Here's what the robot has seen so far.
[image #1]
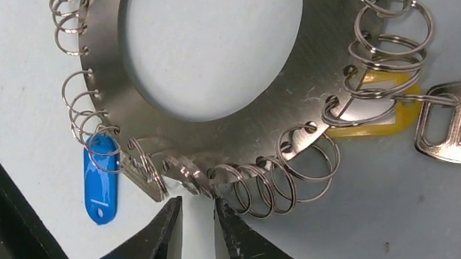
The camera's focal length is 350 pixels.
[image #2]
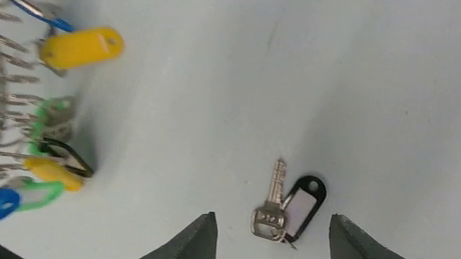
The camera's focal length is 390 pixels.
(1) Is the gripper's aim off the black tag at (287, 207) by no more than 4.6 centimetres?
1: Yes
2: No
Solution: 2: No
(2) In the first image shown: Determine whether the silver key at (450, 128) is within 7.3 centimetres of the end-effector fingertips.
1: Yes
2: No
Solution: 2: No
